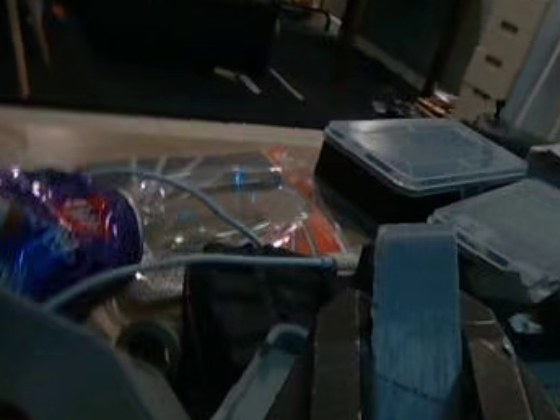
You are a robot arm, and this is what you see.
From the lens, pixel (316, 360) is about 8.3 cm away.
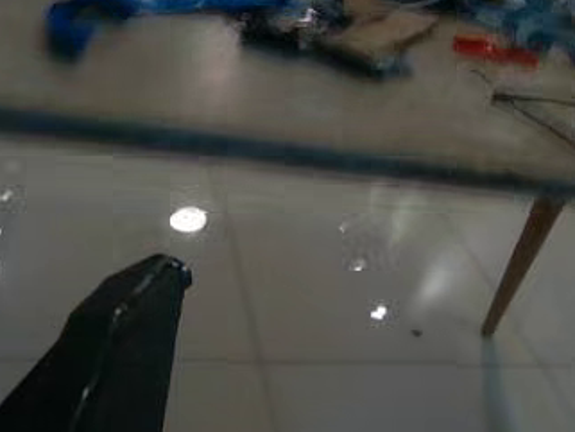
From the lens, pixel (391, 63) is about 47.5 cm away.
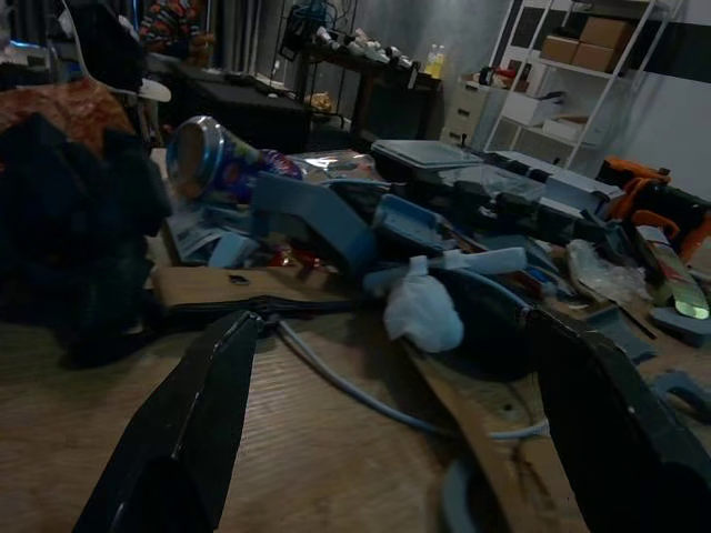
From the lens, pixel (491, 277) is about 28.8 cm away.
